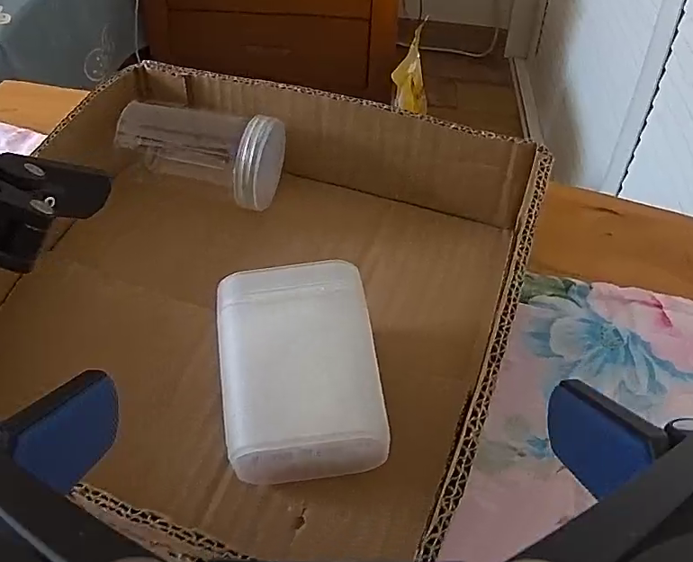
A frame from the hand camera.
Input: Find a white rectangular plastic container. Give the pixel, then the depth in m.
Output: (301, 370), 0.261 m
Input: Find an open cardboard box and give the pixel.
Output: (497, 326)
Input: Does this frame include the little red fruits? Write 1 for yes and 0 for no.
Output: 0
